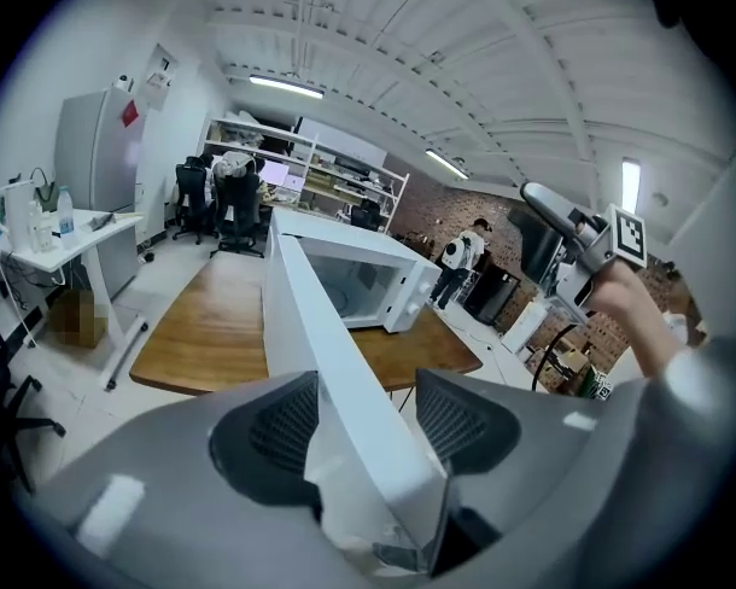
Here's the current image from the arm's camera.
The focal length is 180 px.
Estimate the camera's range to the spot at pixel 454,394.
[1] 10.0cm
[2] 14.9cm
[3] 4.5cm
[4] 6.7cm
[4] 6.7cm
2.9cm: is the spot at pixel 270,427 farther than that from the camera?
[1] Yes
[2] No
[1] Yes
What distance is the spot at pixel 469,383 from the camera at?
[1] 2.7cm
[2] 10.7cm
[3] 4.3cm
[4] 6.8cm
[4] 6.8cm
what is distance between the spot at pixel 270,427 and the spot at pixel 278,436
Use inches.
0.3in.
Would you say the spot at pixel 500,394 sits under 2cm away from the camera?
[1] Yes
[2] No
[2] No
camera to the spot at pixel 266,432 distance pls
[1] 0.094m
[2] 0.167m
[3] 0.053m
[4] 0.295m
[3] 0.053m
